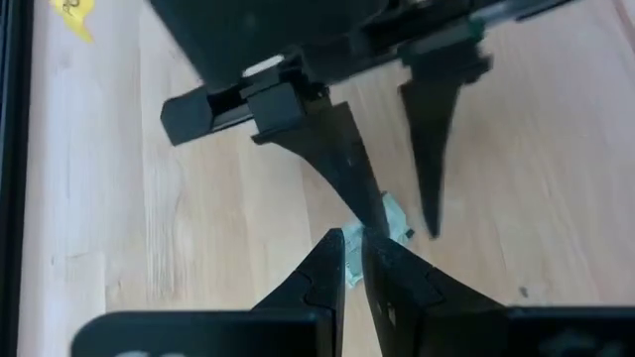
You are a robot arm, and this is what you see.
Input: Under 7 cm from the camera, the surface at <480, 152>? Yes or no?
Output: no
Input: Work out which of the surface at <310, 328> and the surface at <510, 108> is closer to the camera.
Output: the surface at <310, 328>
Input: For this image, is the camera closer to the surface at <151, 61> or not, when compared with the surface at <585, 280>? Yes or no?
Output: no
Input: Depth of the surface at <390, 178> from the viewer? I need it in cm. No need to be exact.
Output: about 19 cm
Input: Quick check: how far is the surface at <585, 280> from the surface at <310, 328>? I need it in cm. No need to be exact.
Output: about 18 cm
